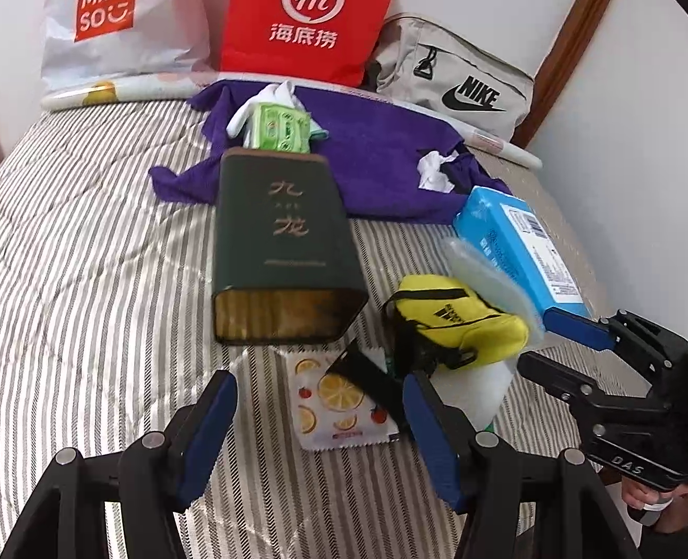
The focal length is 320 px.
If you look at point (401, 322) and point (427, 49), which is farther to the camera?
point (427, 49)

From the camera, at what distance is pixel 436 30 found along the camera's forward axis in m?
0.399

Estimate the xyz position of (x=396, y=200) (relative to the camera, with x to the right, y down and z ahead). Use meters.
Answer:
(0.047, -0.071, 0.277)

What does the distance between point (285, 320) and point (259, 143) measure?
0.535 ft

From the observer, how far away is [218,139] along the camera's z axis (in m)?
0.243

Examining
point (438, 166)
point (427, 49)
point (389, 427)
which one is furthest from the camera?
point (427, 49)

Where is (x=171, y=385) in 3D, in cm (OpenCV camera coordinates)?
(-9.8, 6.0, 15.6)

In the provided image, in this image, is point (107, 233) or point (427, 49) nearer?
point (107, 233)

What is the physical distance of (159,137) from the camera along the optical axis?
27.9 cm

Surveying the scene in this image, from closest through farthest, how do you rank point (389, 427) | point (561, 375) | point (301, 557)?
point (301, 557) < point (561, 375) < point (389, 427)

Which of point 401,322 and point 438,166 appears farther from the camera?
point 438,166

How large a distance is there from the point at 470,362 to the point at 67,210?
12.79 inches

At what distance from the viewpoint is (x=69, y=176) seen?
213mm

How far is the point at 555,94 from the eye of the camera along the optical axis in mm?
580

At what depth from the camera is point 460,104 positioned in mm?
469

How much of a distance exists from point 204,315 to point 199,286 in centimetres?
2.4

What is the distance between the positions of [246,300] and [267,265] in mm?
20

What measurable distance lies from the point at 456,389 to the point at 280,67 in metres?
0.472

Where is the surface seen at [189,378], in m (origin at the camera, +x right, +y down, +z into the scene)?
(-0.088, 0.056, 0.163)

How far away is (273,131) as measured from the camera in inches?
9.89

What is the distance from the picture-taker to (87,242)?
18.6 cm

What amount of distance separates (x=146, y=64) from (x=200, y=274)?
321 millimetres

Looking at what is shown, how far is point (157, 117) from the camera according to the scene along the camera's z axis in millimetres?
300
